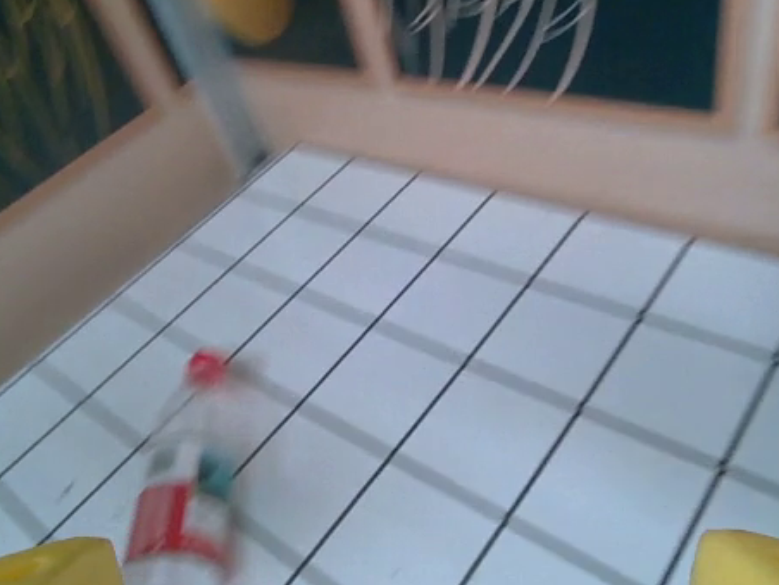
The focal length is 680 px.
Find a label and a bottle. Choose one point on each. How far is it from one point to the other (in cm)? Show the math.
Label: pixel (181, 511), depth ~ 44.2 cm
Bottle: pixel (178, 563), depth ~ 42.2 cm
Offset in the image plane ~ 2.7 cm
Depth offset = 44.2 - 42.2 = 2.0 cm
Straight-line distance = sqrt(offset in the image plane**2 + depth offset**2) = sqrt(2.7**2 + 2.0**2) = 3.4 cm
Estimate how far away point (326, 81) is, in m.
0.745
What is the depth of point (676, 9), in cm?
46.7
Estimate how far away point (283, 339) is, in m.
0.621
